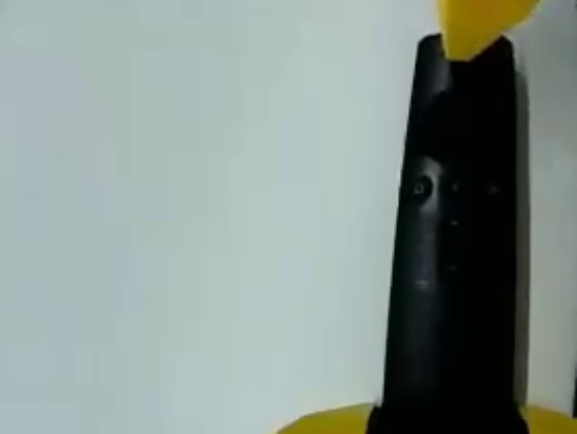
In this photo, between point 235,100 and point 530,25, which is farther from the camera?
point 235,100

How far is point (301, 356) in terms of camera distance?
0.15 m

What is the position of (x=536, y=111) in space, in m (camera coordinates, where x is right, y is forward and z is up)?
(0.089, 0.138, 0.039)

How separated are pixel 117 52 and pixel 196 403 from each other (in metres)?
0.20

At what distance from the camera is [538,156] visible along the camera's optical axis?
0.13 meters

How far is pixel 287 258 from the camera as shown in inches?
6.32

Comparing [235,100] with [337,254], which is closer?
[337,254]

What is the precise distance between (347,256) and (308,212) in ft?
0.07

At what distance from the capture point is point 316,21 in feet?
0.64

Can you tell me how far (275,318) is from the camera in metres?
0.15

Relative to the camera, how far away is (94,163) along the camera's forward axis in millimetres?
220

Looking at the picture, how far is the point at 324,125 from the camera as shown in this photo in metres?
0.17

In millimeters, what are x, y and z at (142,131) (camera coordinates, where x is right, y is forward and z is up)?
(-77, 213, 40)

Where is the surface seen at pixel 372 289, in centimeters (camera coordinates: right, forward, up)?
(2.8, 14.5, -2.5)

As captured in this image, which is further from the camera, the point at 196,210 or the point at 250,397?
the point at 196,210

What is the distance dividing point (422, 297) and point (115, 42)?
0.24 metres

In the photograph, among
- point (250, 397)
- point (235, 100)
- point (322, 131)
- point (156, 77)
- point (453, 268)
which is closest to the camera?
point (453, 268)

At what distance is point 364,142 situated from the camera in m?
0.16

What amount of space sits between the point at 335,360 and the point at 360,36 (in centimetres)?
13.5

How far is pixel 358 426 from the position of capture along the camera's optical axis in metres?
0.09

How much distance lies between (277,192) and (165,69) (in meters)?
0.11

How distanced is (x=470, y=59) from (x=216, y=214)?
0.370 feet

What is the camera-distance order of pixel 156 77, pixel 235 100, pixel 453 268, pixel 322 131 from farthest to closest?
1. pixel 156 77
2. pixel 235 100
3. pixel 322 131
4. pixel 453 268
